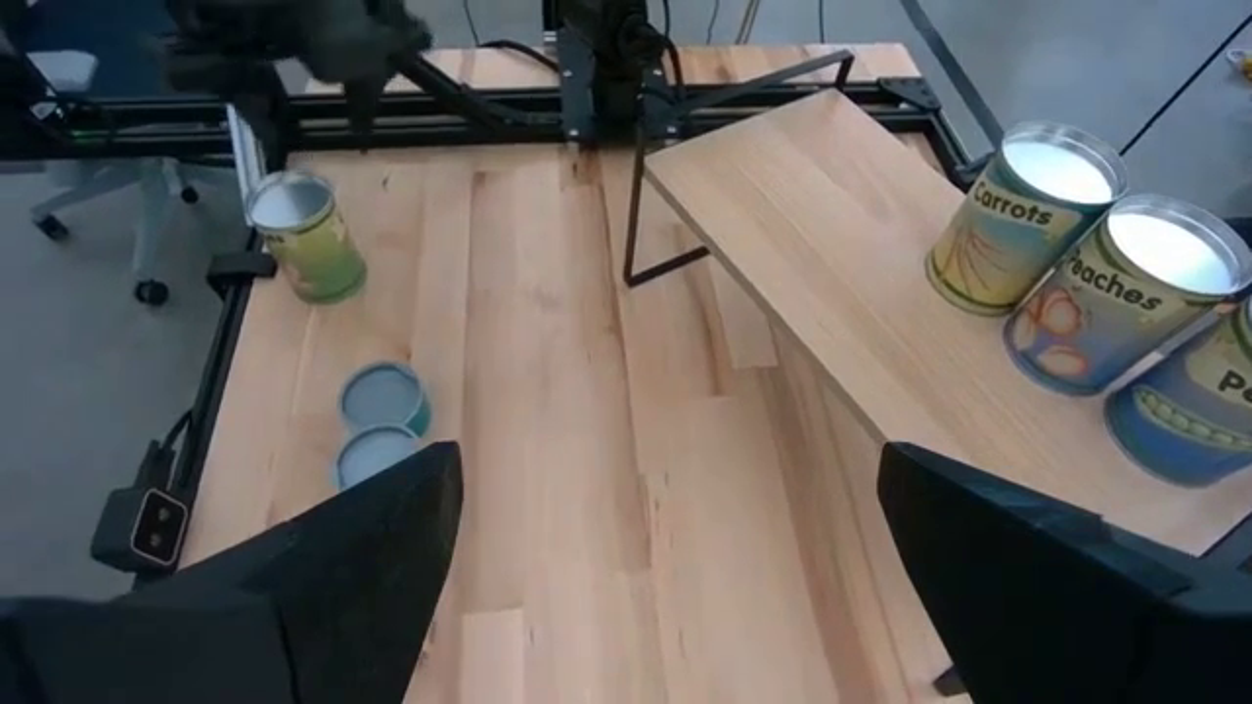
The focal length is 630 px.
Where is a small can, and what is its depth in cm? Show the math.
Location: (294, 214)
Edge pixels: (273, 174), (347, 296)
Apparent size = sqrt((347 - 273)^2 + (296 - 174)^2) = 143 px
Physical size ≈ 11.6 cm
Depth = focal length * physical size / apparent size = 630 * 11.6 / 143 = 51.1 cm
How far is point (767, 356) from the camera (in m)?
0.56
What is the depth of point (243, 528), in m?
0.46
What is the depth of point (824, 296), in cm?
41.7
